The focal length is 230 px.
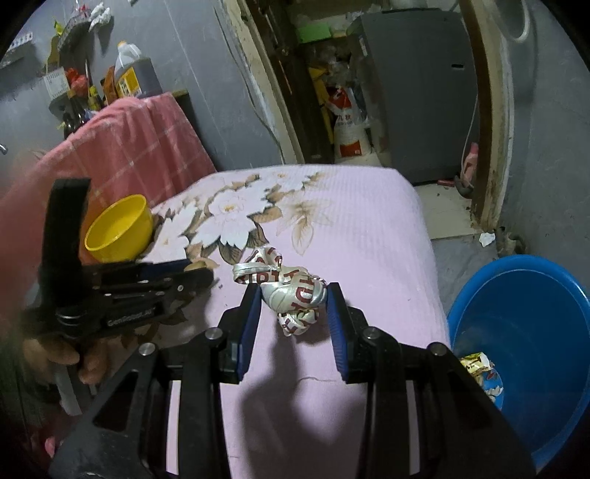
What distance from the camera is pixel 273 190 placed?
0.827 ft

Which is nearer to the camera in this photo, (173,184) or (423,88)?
(173,184)

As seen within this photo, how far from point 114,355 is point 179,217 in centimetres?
22.2

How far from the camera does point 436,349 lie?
0.063 meters

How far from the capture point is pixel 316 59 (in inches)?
49.19

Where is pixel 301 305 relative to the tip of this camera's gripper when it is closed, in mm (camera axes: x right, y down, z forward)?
(5, -1, -20)

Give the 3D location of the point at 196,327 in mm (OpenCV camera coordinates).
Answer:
(-80, 79, 170)

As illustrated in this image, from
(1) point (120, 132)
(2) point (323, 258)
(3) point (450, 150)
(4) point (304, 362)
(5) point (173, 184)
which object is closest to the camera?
(4) point (304, 362)

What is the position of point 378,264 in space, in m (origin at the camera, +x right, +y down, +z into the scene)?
(0.061, 0.021, 0.147)

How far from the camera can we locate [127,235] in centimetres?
26.9

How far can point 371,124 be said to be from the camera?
120.7cm

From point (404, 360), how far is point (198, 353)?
0.072 meters

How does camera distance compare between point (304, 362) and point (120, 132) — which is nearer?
point (304, 362)

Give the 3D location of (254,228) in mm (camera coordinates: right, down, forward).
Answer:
(-35, -5, 219)

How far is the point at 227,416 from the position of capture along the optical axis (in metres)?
0.102

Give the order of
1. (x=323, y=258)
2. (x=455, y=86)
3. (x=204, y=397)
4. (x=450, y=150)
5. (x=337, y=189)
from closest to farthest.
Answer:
(x=204, y=397) → (x=323, y=258) → (x=337, y=189) → (x=455, y=86) → (x=450, y=150)

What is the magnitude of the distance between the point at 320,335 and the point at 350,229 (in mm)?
89

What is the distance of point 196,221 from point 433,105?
100.2 cm

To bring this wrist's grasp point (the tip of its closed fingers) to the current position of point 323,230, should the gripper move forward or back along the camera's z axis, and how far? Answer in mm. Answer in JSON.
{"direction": "forward", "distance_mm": 56}

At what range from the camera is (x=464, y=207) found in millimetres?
790

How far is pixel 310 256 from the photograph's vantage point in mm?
170

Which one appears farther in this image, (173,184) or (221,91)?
(221,91)

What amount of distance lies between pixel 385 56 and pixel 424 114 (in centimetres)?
30.0

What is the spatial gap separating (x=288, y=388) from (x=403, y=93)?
1015 mm

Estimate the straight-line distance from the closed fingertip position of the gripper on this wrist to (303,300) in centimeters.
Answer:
2.2

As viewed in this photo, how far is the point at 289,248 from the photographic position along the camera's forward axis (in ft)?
0.604

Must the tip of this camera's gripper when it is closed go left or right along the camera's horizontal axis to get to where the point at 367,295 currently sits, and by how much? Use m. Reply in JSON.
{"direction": "right", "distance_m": 0.047}
